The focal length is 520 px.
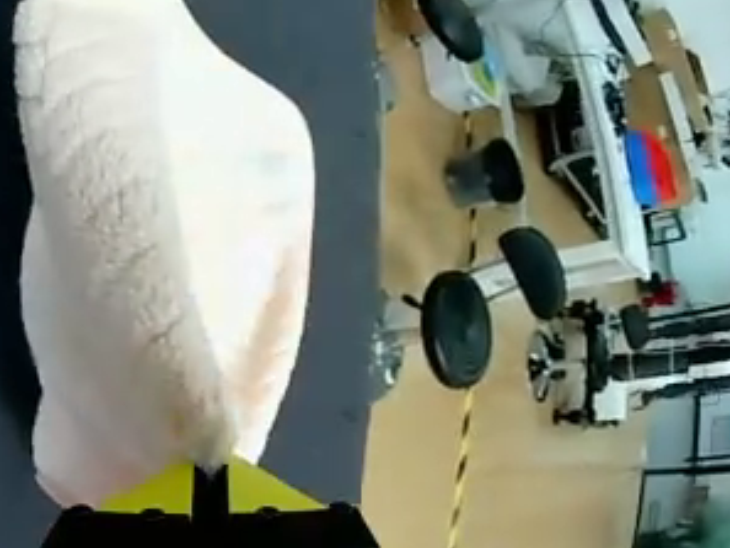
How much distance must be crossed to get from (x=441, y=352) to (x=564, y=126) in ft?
7.162

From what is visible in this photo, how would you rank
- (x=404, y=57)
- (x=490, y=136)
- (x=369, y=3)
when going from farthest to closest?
(x=490, y=136)
(x=404, y=57)
(x=369, y=3)

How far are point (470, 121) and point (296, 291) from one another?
2.147 m

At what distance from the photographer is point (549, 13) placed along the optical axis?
7.516 feet

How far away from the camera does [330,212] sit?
0.474m

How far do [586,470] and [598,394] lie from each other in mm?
875

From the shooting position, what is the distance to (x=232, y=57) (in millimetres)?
423

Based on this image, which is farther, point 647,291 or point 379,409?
point 647,291

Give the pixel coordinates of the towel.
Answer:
(156, 168)

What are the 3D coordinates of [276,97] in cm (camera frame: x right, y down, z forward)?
(-7.1, -15.4, 42.8)

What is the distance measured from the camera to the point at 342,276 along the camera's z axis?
47.1cm

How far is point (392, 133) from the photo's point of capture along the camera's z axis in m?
1.847

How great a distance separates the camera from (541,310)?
137.0cm

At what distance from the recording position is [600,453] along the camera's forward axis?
3162mm

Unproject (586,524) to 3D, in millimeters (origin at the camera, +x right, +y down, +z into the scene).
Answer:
(1565, 1569, 2912)

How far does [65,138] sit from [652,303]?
5.104m

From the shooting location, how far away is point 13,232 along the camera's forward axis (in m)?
0.267

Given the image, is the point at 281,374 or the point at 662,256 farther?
the point at 662,256
